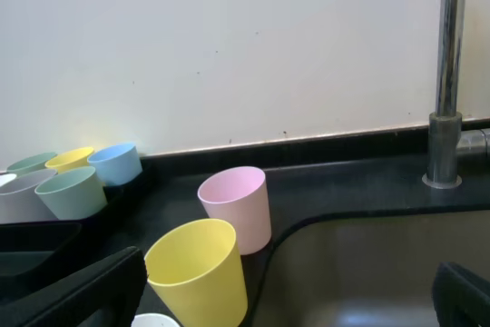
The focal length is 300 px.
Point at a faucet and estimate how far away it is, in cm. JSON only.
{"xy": [452, 143], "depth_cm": 36.7}
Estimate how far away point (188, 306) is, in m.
0.224
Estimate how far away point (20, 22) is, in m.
0.484
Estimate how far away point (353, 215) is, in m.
0.379
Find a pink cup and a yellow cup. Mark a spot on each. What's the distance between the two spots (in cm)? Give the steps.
Pink cup: pixel (222, 190), depth ≈ 35.4 cm
Yellow cup: pixel (69, 160), depth ≈ 52.6 cm
Offset across the image ≈ 31.5 cm
Depth offset = 52.6 − 35.4 = 17.2 cm
Distance = √(offset across the image² + depth offset²) = √(31.5² + 17.2²) = 35.9 cm
